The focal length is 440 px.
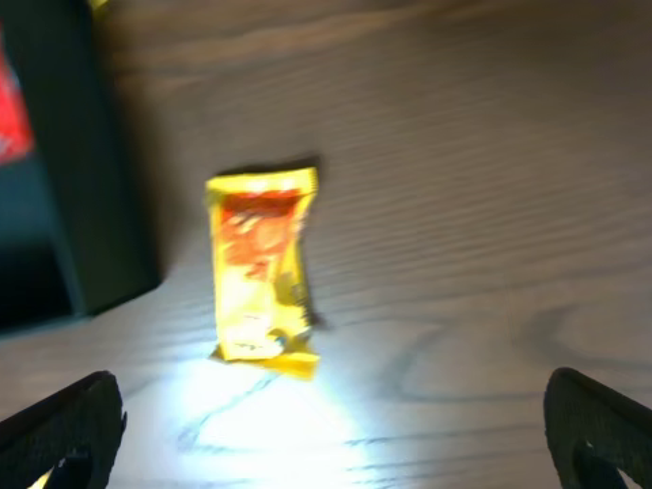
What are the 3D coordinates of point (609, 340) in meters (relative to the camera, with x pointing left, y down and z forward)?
(-0.173, 0.058, 0.267)

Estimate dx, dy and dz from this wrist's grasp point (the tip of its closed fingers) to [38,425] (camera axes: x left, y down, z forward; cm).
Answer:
(4.6, -0.5, -2.5)

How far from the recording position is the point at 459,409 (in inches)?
10.95

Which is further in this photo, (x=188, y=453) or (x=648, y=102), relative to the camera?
(x=188, y=453)

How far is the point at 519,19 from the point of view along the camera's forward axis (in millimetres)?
250

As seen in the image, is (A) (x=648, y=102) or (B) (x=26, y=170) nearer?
(A) (x=648, y=102)

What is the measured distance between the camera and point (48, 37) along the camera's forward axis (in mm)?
216

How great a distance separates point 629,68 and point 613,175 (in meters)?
0.061

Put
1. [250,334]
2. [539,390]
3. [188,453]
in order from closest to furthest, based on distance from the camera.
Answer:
[250,334] < [539,390] < [188,453]

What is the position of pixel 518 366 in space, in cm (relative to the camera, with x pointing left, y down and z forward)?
(-11.9, 7.5, 27.2)

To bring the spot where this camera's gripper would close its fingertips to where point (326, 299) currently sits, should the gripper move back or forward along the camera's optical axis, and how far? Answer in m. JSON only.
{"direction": "forward", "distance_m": 0.181}

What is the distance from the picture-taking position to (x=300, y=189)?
25.1 cm

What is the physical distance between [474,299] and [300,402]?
12.8 centimetres

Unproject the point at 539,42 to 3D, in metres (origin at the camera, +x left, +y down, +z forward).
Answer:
(-0.123, -0.116, 0.251)

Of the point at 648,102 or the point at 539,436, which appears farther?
the point at 539,436

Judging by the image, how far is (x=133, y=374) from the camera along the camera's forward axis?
0.291m

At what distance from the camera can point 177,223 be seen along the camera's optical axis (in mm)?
277

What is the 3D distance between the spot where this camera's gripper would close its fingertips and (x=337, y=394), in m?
0.198

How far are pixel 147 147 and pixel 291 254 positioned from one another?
0.373ft

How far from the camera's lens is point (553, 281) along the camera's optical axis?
265mm

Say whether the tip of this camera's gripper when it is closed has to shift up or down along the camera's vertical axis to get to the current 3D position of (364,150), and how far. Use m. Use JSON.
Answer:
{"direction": "up", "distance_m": 0.091}

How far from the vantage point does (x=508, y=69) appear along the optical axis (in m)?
0.254

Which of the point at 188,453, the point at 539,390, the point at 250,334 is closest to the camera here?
the point at 250,334

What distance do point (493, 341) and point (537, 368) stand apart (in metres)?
0.032

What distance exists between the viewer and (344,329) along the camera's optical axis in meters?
0.278

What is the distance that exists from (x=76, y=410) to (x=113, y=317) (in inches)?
9.01

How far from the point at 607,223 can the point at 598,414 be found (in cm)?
22.2
